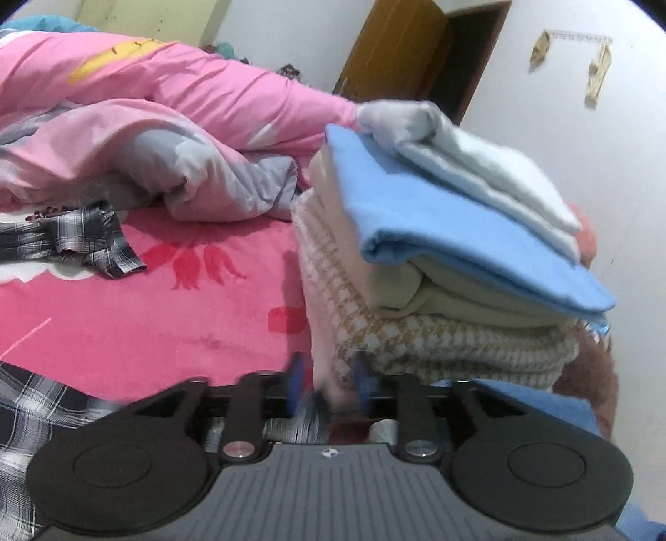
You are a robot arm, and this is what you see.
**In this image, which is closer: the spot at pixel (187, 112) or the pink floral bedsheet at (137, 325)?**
pink floral bedsheet at (137, 325)

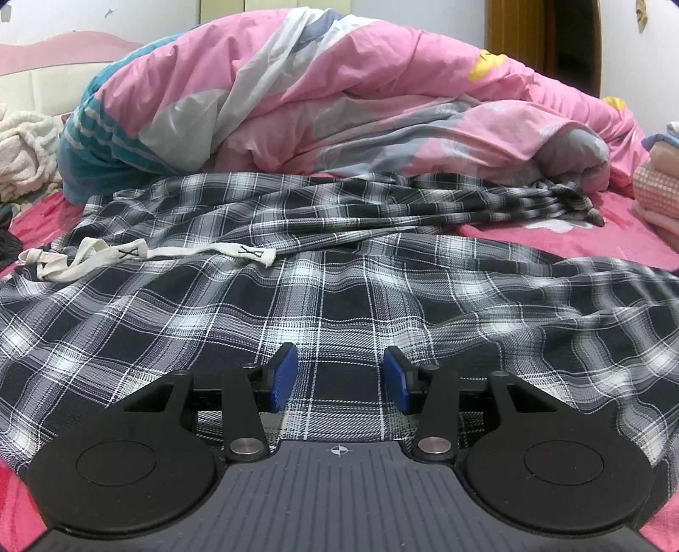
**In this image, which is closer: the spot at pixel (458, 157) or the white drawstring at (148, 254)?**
white drawstring at (148, 254)

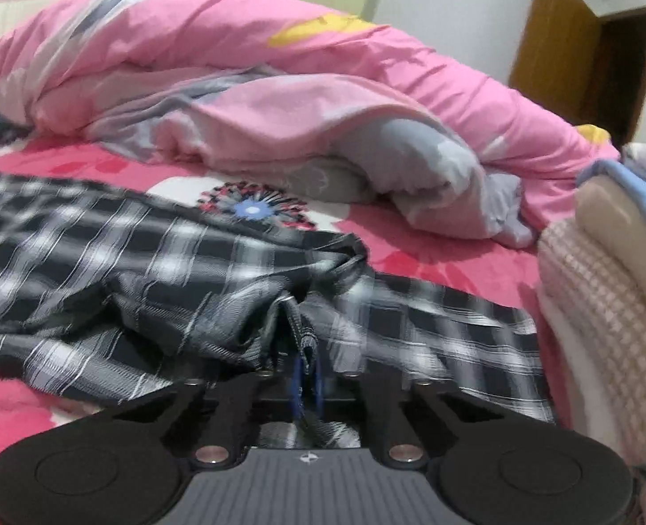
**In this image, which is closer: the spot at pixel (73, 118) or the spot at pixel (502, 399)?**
spot at pixel (502, 399)

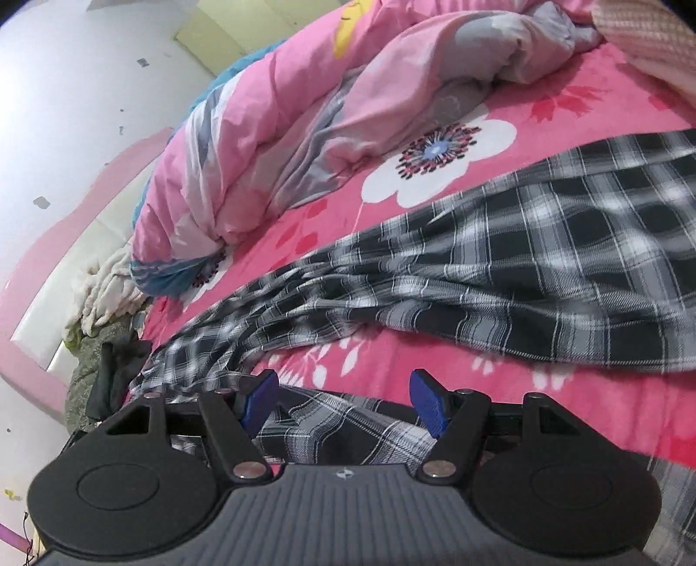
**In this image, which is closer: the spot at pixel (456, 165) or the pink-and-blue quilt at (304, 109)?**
spot at pixel (456, 165)

